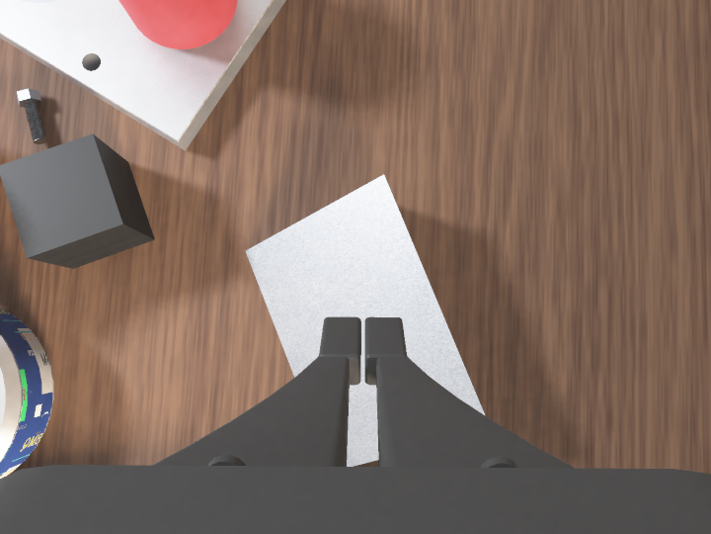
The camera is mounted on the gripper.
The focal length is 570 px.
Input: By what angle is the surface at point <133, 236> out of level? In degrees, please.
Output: 90
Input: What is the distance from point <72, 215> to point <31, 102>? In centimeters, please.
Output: 8.0
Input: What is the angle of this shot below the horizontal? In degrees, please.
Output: 83
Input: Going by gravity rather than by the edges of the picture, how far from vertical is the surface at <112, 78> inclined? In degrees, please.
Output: 90
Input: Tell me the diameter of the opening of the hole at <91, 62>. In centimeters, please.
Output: 0.9
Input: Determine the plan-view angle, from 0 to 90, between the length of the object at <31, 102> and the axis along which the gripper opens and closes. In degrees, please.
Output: 73
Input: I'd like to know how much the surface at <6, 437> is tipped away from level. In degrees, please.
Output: 46
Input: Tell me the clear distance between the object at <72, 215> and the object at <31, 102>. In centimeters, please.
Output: 2.2
